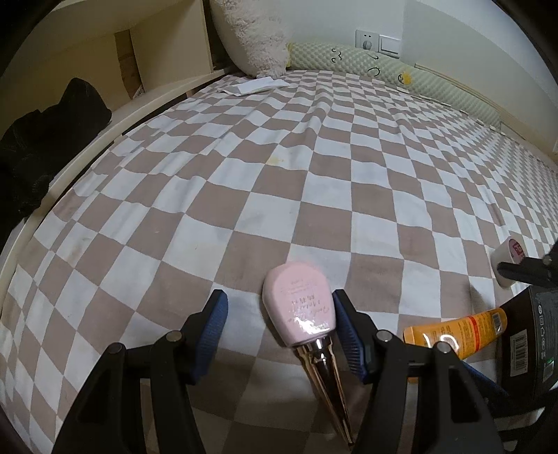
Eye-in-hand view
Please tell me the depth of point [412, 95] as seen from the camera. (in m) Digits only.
0.433
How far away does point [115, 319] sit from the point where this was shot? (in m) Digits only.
0.098
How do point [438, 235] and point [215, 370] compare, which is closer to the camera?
point [215, 370]
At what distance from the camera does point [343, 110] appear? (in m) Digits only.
0.290
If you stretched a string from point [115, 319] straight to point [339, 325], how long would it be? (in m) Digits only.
0.130
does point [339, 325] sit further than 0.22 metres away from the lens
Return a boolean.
False
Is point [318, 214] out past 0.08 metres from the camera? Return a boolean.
True
